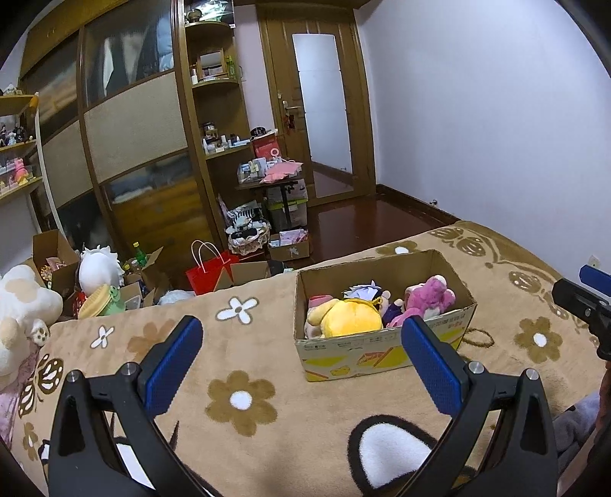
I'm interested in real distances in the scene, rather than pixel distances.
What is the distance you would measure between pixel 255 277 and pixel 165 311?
1.589 feet

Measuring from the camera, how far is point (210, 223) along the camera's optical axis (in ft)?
4.40

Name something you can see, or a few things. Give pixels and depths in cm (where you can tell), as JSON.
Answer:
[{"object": "red paper bag", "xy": [208, 273], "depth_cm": 90.2}, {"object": "yellow plush", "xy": [353, 317], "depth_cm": 29.3}, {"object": "small white-haired doll", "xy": [362, 291], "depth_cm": 34.7}, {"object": "wooden wardrobe", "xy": [133, 153], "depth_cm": 99.9}, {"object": "cluttered small table", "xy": [275, 184]}, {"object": "cardboard box", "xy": [385, 348], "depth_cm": 26.8}]

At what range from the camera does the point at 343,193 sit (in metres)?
2.24

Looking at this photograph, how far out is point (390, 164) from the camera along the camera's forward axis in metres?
2.01

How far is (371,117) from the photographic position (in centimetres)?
199.2

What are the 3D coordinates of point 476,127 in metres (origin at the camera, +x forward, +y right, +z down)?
(1.010, 1.071, -0.755)

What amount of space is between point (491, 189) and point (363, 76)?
1523 millimetres

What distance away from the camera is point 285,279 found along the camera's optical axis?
55.0 cm

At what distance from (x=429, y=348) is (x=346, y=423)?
25.5 centimetres

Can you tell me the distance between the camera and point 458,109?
3.527 ft

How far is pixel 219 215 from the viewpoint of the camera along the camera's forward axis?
1.35 m

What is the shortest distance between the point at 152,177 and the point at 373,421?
1.55 meters

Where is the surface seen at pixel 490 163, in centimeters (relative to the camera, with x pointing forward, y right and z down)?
(101.7, 113.7, -52.3)

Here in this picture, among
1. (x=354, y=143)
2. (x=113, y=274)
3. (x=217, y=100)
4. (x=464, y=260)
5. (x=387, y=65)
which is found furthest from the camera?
(x=354, y=143)

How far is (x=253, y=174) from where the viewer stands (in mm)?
1322

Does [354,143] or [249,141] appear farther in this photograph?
[354,143]

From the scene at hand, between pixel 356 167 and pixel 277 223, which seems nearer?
pixel 277 223
